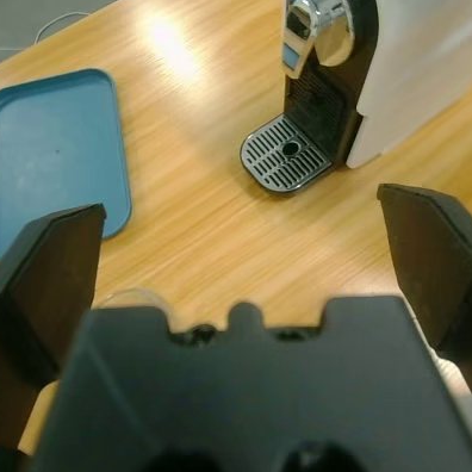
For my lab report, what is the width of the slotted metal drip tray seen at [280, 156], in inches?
3 in.

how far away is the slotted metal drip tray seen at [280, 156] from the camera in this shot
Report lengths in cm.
38 cm.

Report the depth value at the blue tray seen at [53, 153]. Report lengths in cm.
43 cm.

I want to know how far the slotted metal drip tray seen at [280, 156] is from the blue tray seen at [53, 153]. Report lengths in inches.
11 in.

